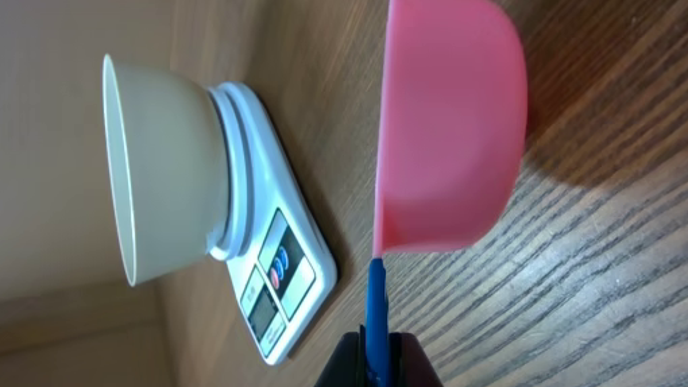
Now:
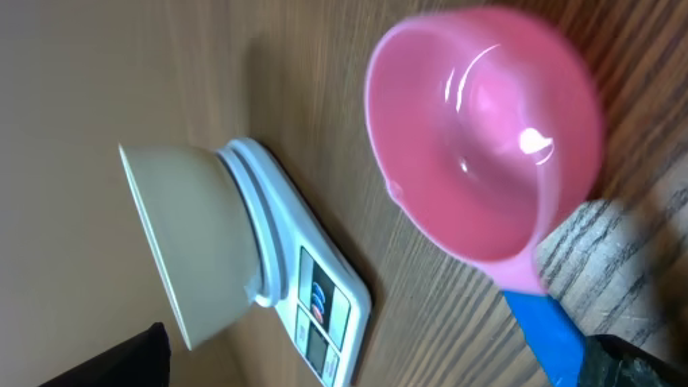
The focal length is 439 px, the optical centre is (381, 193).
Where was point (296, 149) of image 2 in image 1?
[294, 108]
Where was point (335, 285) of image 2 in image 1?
[304, 254]
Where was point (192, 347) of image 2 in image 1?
[135, 283]
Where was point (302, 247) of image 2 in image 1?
[278, 209]
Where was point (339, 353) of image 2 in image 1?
[287, 322]
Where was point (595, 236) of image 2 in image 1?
[598, 268]
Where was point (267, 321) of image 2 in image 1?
[212, 275]
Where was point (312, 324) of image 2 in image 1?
[265, 287]
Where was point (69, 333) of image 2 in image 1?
out of view
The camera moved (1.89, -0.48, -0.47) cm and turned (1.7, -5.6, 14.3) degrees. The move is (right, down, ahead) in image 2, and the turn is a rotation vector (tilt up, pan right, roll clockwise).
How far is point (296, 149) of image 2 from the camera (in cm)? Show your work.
Same point in image 1: (294, 108)
Lens distortion: small
With the camera's turn undone = (294, 108) rotated by (-1.7, 5.6, -14.3) degrees = (322, 141)
Shift in x = 322 - 296 = 26 px
Pixels from centre = 322 - 381 = -59 px
Depth = (focal length × move right - pixels from centre × move ahead) / shift = (439 × 1.89 - (-59) × (-0.47)) / 26 = (829.71 - 27.73) / 26 = 801.98 / 26 = 30.8 cm
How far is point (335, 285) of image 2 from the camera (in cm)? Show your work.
Same point in image 1: (304, 254)
Lens distortion: small
With the camera's turn undone = (304, 254) rotated by (-1.7, 5.6, -14.3) degrees = (366, 278)
Shift in x = 366 - 335 = 31 px
Pixels from centre = 366 - 381 = -15 px
Depth = (focal length × move right - pixels from centre × move ahead) / shift = (439 × 1.89 - (-15) × (-0.47)) / 31 = (829.71 - 7.05) / 31 = 822.66 / 31 = 26.5 cm
